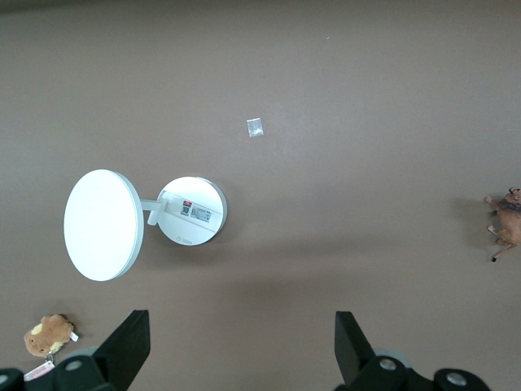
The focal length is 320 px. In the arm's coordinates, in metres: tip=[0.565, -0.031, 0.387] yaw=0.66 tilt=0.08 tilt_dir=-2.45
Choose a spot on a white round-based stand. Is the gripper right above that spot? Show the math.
White round-based stand: pixel (103, 221)
Going straight down, the gripper lands at: (274, 213)
Gap right in the image ≈ -0.168 m
Gap up in the image ≈ 0.027 m, after correcting for the viewing angle (in raw pixels, the point is below the landing spot)
Image right, in the arm's axes = (cos(yaw), sin(yaw)) = (cos(0.66), sin(0.66)) = (0.790, 0.613)
Image up, in the arm's axes = (-sin(yaw), cos(yaw)) = (-0.613, 0.790)
Move = gap right × image right + gap up × image up = -0.168 × (0.790, 0.613) + 0.027 × (-0.613, 0.790) = (-0.149, -0.082) m
Target = tip + move = (0.565, -0.031) + (-0.149, -0.082) = (0.416, -0.113) m
Length of the move = √((-0.149)² + (-0.082)²) = 0.170 m
Lined up (within 0.02 m)? 0.170 ≥ 0.02, so no
